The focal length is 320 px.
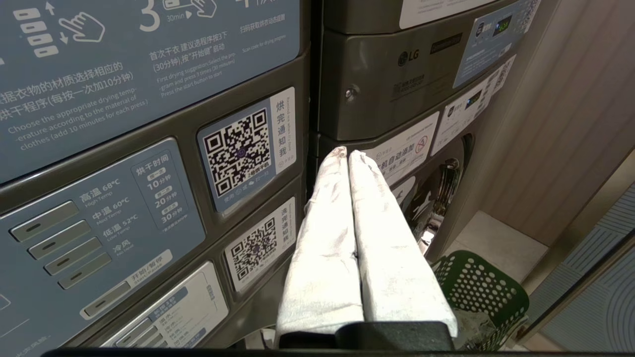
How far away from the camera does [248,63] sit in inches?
9.05

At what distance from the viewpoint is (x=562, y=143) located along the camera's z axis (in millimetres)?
1266

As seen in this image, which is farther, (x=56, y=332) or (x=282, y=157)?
(x=282, y=157)

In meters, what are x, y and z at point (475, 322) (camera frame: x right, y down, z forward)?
(0.553, 0.491, 1.128)

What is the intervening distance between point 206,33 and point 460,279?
49.17 inches

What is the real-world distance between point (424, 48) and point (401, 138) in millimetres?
128

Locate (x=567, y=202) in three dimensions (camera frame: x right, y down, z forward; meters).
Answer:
(1.053, 0.085, 1.356)

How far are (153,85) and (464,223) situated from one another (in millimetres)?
1476

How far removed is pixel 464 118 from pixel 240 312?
531 millimetres

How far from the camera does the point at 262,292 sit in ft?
1.374

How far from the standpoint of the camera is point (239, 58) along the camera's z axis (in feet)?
0.729

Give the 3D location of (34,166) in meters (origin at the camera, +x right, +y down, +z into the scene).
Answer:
(-0.134, -0.007, 0.153)

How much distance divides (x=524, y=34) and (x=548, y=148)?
794 millimetres

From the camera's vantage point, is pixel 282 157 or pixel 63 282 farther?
pixel 282 157

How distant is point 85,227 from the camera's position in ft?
0.609

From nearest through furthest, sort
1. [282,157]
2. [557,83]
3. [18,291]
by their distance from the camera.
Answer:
[18,291] < [282,157] < [557,83]

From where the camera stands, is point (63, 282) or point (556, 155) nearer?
point (63, 282)

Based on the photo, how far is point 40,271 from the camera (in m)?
0.177

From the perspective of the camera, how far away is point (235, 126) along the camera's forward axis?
0.822 ft

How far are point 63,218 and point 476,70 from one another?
585 mm

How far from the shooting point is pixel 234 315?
0.381 meters

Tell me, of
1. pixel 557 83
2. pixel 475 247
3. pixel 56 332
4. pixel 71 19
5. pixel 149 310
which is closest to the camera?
pixel 71 19

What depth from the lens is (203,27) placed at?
0.190 meters
